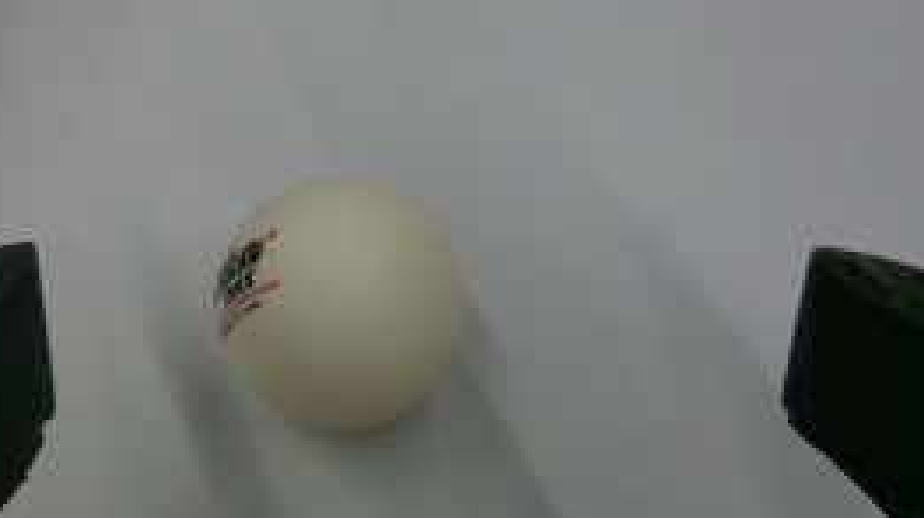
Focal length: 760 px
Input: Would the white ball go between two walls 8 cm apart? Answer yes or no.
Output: yes
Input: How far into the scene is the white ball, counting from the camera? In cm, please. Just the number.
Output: 10.4
